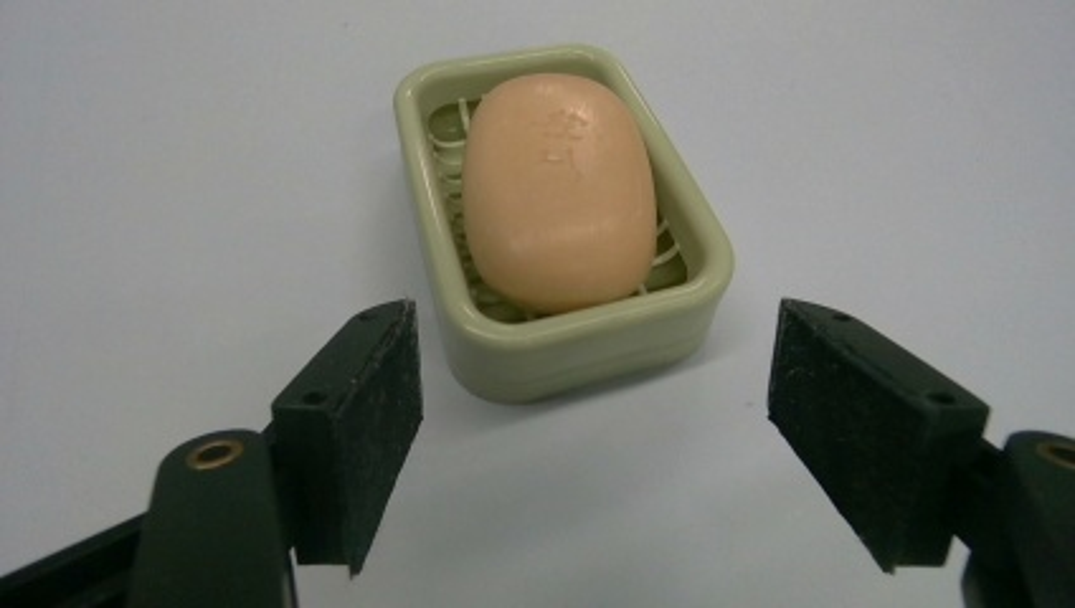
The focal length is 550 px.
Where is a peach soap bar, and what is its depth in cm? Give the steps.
Pixel: (559, 191)
Edge pixels: (462, 193), (652, 193)
Size in pixels = 652 − 462 = 190 px
Actual size ≈ 5.5 cm
Depth = focal length × actual size / size in pixels = 550 × 5.5 / 190 = 15.9 cm
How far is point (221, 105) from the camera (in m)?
0.231
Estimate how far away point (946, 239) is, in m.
0.202
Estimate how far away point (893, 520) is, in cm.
7.2
